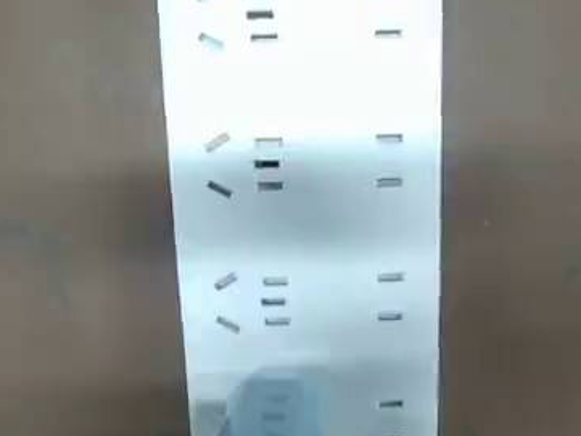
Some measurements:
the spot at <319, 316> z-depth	18.8 cm
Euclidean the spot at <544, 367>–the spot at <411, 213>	8.2 cm
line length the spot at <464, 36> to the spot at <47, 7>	12.8 cm
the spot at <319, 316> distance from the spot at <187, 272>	4.2 cm
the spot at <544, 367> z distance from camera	21.3 cm
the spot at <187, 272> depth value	18.7 cm
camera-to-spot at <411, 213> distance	18.3 cm
